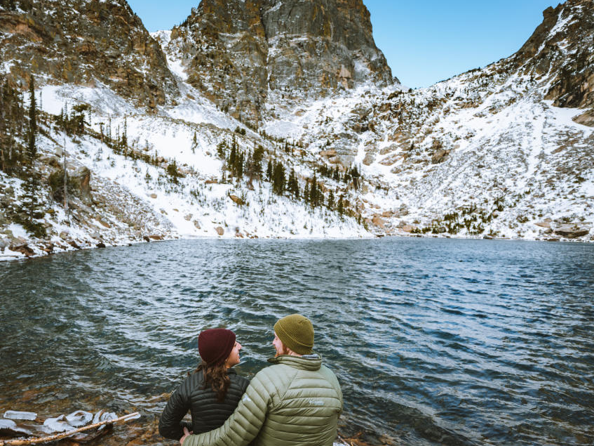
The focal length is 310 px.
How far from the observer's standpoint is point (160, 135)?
61.0m

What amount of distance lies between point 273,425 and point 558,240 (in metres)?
75.6

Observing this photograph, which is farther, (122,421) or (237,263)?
(237,263)

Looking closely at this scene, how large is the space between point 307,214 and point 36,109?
45596 millimetres

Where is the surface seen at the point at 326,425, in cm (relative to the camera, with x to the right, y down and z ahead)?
(23, 181, 279)

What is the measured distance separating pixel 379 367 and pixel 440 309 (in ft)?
22.6

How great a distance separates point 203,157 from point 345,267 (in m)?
44.2

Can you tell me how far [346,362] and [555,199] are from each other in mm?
85864

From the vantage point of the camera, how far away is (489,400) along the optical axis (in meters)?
7.05

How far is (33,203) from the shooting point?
70.9 ft

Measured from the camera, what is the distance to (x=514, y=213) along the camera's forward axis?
7763 cm

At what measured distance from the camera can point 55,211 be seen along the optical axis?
23.2 m

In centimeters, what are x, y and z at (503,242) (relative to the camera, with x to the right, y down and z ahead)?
(3483, 349, 5879)

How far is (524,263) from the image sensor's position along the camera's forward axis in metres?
30.3

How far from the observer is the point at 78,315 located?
939cm

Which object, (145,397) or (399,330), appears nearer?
(145,397)

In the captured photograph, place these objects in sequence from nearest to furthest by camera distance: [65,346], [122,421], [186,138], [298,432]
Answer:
[298,432], [122,421], [65,346], [186,138]

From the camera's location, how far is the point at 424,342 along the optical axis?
10.1m

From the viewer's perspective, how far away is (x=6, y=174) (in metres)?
22.3

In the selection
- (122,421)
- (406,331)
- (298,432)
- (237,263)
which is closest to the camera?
(298,432)

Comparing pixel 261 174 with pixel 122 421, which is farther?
pixel 261 174

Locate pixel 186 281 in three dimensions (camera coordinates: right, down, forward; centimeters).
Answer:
(-571, 301, 1509)

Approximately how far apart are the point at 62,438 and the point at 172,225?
1407 inches
